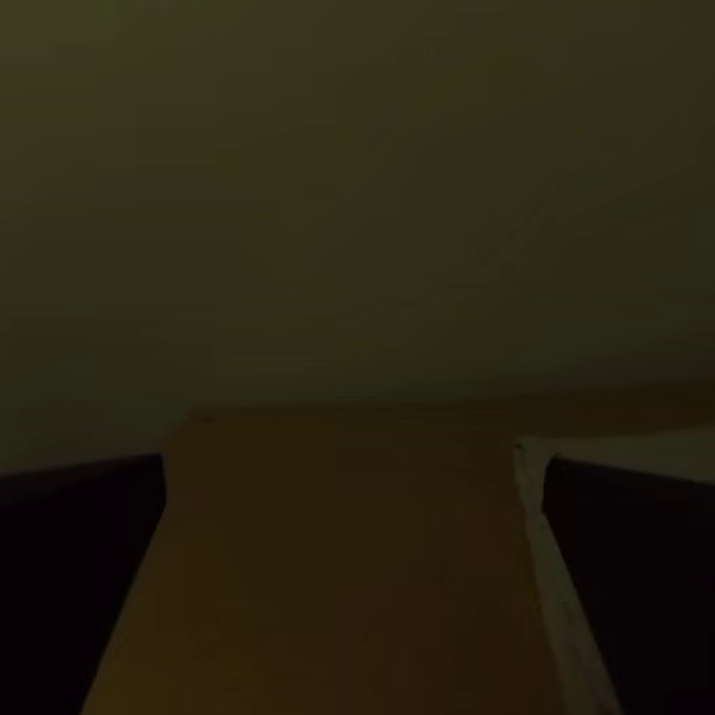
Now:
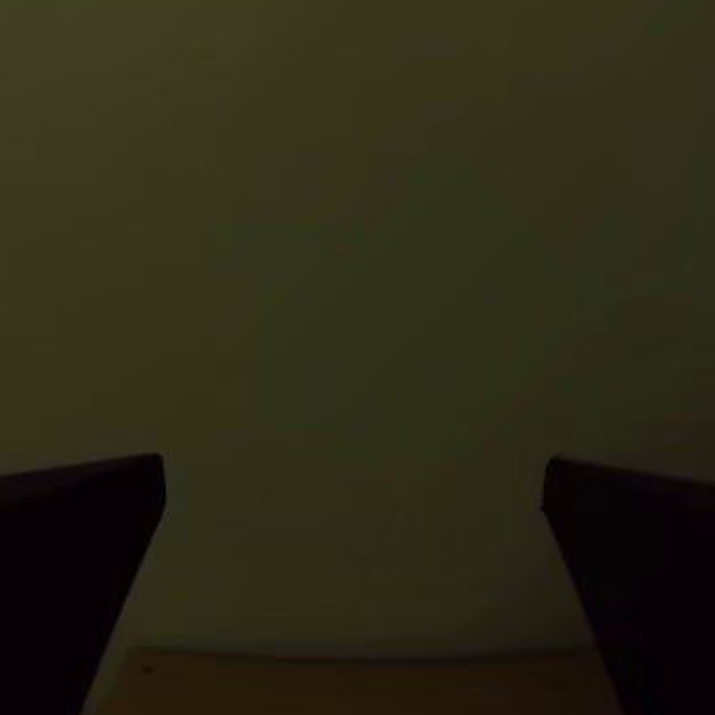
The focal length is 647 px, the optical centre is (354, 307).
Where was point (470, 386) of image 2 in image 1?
[488, 97]
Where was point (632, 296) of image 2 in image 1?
[615, 27]
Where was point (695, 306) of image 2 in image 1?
[672, 38]
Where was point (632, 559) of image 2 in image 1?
on the gripper
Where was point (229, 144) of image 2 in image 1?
out of view
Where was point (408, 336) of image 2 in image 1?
[433, 55]
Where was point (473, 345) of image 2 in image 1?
[488, 62]
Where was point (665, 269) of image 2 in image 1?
[640, 6]
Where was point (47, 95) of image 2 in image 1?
out of view
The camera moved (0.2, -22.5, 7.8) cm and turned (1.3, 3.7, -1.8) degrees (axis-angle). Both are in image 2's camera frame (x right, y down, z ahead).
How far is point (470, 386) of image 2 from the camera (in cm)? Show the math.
Same point in image 1: (488, 97)
Lens distortion: too large to triangulate
Depth by eye ≈ 46.5 cm
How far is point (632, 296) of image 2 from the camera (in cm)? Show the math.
Same point in image 1: (615, 27)
Lens distortion: too large to triangulate
Depth by eye ≈ 44.7 cm
